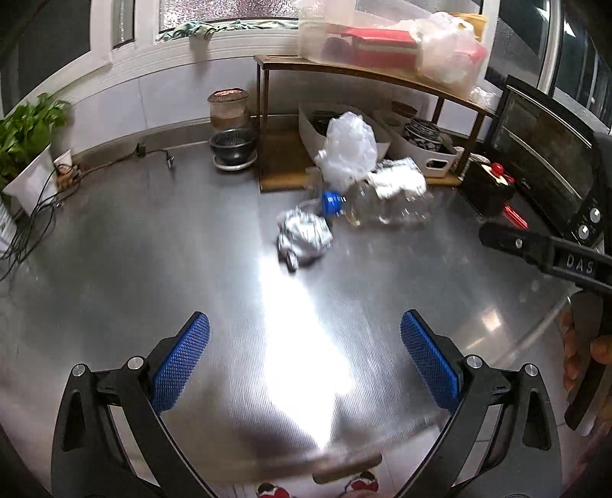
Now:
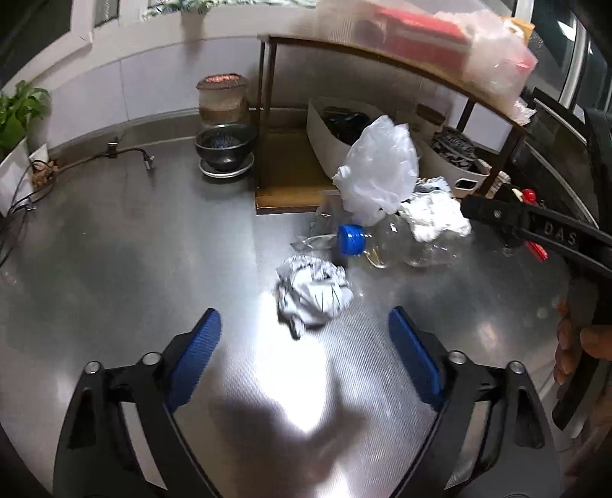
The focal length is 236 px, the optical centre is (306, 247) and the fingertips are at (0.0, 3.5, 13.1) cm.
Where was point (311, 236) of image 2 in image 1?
[302, 203]
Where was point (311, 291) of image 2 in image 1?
[300, 229]
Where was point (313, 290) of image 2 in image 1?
[301, 228]
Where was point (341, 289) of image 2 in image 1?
[323, 231]
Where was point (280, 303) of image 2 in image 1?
[279, 246]
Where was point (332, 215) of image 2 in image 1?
[316, 187]
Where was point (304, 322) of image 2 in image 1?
[296, 255]
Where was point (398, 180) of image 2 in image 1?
[361, 155]
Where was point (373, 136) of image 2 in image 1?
[336, 125]
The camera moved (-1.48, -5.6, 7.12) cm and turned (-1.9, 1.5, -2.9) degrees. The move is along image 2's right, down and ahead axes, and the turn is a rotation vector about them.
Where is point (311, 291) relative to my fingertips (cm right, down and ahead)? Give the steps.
Match in image 1: (300, 229)
Lens distortion: small
Without the rotation = (300, 229) rotated by (1.9, -1.5, 2.9) degrees = (295, 221)
Disparity in y = 221 - 291 = -70 px
Pixels from centre = 221 - 247 = -26 px
Depth = (focal length * move down - pixels from centre * move ahead) / disparity = (236 * (-5.6) - (-26) * 7.12) / (-70) = (-1321.6 - (-185.12)) / (-70) = -1136.48 / (-70) = 16.2 cm
Right of the camera = (x - centre x) * depth / focal length = (311 - 306) * 16.2 / 236 = 0.3 cm
Down from the camera = (y - centre y) * depth / focal length = (291 - 247) * 16.2 / 236 = 3.0 cm
Offset = (right, down, depth) - fingertips = (0.3, 3.0, 16.2) - (0.0, 3.5, 13.1) = (0.3, -0.5, 3.1) cm
Would closing now pinch that exact spot? no
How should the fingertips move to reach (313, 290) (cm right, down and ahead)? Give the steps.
Match in image 1: (301, 228)
Lens distortion: small
Without the rotation = (301, 228) rotated by (1.9, -1.5, 2.9) degrees = (296, 220)
Disparity in y = 220 - 290 = -70 px
Pixels from centre = 220 - 247 = -27 px
Depth = (focal length * move down - pixels from centre * move ahead) / disparity = (236 * (-5.6) - (-27) * 7.12) / (-70) = (-1321.6 - (-192.24)) / (-70) = -1129.36 / (-70) = 16.1 cm
Right of the camera = (x - centre x) * depth / focal length = (313 - 306) * 16.1 / 236 = 0.5 cm
Down from the camera = (y - centre y) * depth / focal length = (290 - 247) * 16.1 / 236 = 2.9 cm
Offset = (right, down, depth) - fingertips = (0.5, 2.9, 16.1) - (0.0, 3.5, 13.1) = (0.5, -0.6, 3.0) cm
Would closing now pinch that exact spot? no
